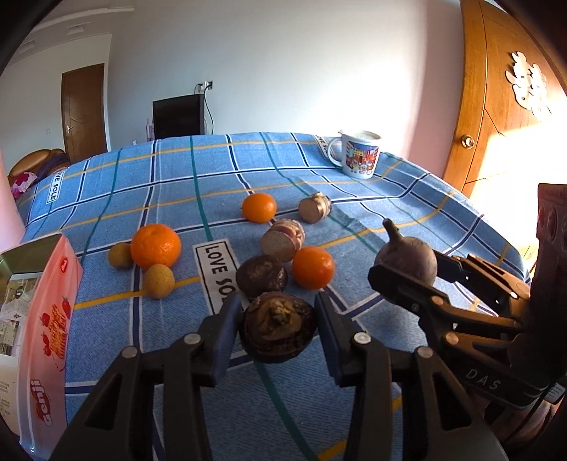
**Question:** distance camera the blue checked cloth at pixel (319,170)
**Answer:** 44.0 cm

**Question:** checking depth order, the surface at (251,118) or the surface at (153,326) nearer the camera?
**Answer:** The surface at (153,326)

**Question:** From where the camera is, is the surface at (181,165) the more distant one compared to the surface at (156,118)?
**Answer:** No

**Question:** The surface at (155,310) is it farther from camera than the surface at (335,109)?
**Answer:** No

**Question:** Depth of the surface at (102,259) from the viewer?
**Answer:** 17.4 cm

**Question:** Can you measure the blue checked cloth at pixel (319,170) to the surface at (156,118)?
**Answer:** 198.1 cm

**Question:** Distance, the surface at (335,109) to the surface at (181,165)?
**Answer:** 102.3 cm

